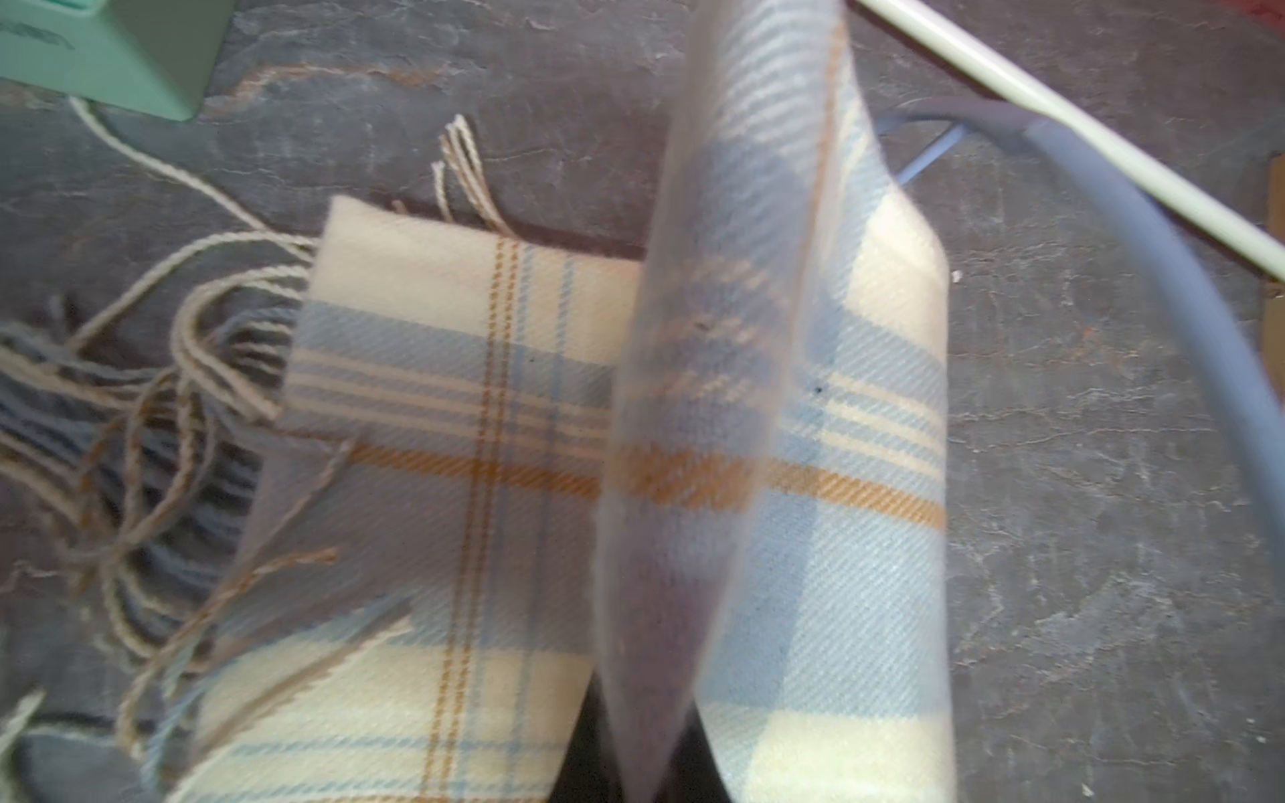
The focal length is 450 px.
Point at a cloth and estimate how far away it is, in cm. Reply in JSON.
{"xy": [466, 336], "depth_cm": 15.9}
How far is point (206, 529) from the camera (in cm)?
15.5
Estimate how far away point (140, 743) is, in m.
0.14
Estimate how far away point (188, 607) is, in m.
0.15
